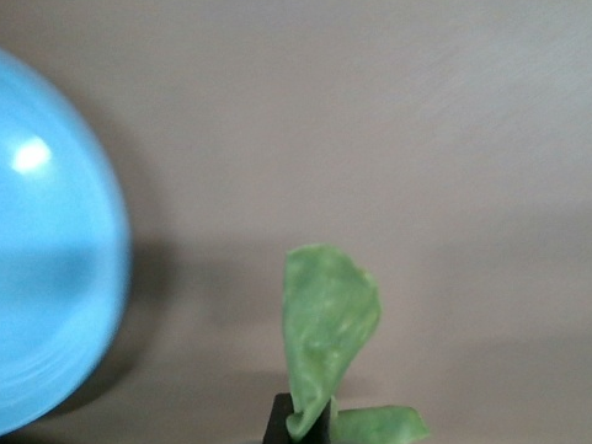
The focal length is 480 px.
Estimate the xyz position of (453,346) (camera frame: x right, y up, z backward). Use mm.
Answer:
(84, -66, -244)

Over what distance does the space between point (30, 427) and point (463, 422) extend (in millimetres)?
237

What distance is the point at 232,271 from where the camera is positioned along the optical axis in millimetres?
248

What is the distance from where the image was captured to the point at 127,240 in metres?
0.25

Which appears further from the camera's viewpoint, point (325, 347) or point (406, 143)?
point (406, 143)

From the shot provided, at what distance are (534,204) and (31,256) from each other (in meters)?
0.25

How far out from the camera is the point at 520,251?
0.774 feet

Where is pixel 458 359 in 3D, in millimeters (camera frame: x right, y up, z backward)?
(87, -74, -245)

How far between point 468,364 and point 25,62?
26.9 cm

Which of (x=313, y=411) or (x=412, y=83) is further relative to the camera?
(x=412, y=83)

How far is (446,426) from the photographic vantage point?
25.0 centimetres

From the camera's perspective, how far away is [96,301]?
239 millimetres

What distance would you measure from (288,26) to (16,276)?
0.18 metres

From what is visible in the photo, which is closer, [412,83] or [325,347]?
[325,347]

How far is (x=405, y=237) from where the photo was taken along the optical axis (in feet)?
0.79

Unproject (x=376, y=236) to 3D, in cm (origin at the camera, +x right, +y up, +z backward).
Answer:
(4.1, -0.8, -24.0)

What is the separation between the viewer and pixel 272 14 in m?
0.23

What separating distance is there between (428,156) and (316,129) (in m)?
0.06

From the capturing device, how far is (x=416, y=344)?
0.806 ft

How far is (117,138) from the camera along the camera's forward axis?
0.798 feet

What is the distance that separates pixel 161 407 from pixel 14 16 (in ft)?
0.68
